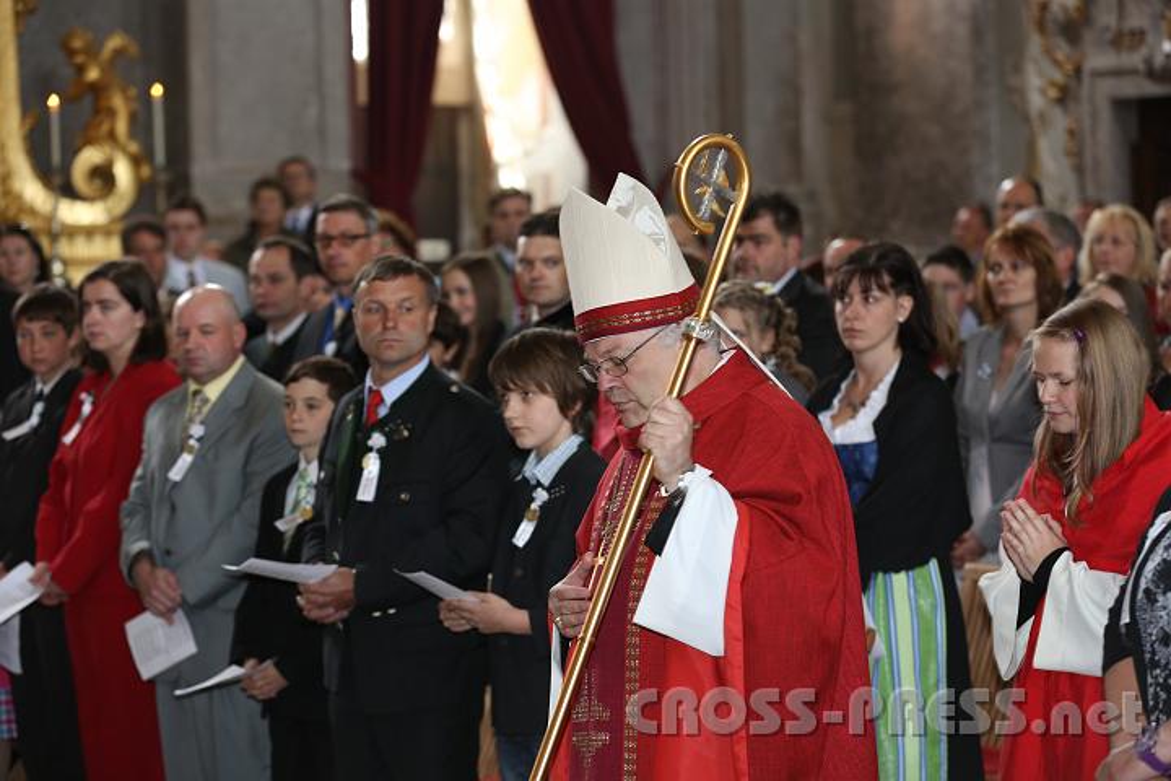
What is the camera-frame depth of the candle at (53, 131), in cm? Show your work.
Opposite edges: (53, 92), (54, 179)
True size parallel to the image plane ≈ 42.0 cm
Size in the image = √((54 − 53)² + (179 − 92)²) = 87 px
Focal length ≈ 4060 px
Depth = focal length × true size ÷ size in the image = 4060 × 42.0 ÷ 87 = 1960.0 cm
